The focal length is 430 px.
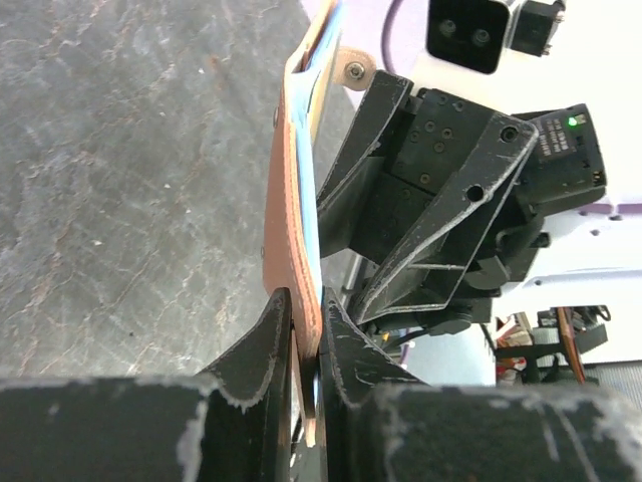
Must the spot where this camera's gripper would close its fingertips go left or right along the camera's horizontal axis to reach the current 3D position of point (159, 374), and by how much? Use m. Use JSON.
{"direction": "left", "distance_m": 0.096}

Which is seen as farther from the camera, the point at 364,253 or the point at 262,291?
the point at 262,291

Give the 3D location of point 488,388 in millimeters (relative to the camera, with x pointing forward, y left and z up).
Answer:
(33, -13, -11)

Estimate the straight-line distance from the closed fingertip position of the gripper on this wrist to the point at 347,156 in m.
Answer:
0.095

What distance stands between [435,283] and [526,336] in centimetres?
402.2

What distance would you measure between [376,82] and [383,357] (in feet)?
0.591

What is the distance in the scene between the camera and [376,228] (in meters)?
0.249

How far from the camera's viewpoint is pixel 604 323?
3641mm

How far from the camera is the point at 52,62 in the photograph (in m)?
0.255

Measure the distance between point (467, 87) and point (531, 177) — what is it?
0.230ft

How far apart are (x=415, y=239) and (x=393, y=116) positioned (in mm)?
72

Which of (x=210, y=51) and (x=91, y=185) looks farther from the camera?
(x=210, y=51)

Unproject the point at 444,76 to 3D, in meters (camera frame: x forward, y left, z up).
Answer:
(0.244, -0.069, 0.092)

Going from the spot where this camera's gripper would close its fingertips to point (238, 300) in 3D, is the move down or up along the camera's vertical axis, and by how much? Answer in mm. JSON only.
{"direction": "down", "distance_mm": 29}

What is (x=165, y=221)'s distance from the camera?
30.0 centimetres

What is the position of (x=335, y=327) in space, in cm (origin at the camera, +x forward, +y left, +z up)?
(10.4, -0.3, -2.1)

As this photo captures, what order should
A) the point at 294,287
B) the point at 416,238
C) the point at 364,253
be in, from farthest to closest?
the point at 364,253
the point at 416,238
the point at 294,287

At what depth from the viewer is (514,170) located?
0.210m

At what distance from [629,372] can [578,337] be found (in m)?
0.842

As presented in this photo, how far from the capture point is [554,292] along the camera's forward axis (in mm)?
402

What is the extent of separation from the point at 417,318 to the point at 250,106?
0.279 m

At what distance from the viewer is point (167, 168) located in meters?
0.313

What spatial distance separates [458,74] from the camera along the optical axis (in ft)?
0.792

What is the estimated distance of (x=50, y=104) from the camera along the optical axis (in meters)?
0.248

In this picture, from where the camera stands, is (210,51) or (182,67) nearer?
(182,67)

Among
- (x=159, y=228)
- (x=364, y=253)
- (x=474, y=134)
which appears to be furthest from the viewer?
(x=159, y=228)

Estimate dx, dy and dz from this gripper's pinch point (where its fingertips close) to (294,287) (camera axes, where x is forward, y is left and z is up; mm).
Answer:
(-33, 2, 7)
